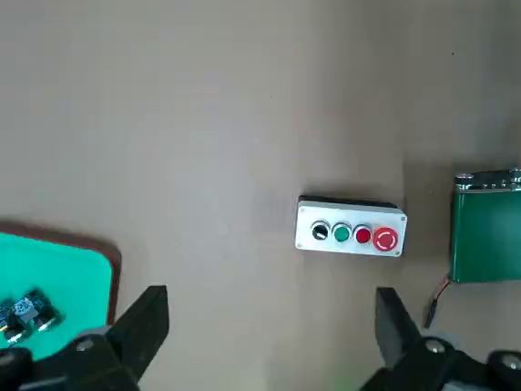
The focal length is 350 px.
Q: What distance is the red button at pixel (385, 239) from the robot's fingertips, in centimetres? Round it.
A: ~41 cm
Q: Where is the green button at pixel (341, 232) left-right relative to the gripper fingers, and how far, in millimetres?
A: 76 mm to the right
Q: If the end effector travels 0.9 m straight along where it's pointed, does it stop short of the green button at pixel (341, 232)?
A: nope
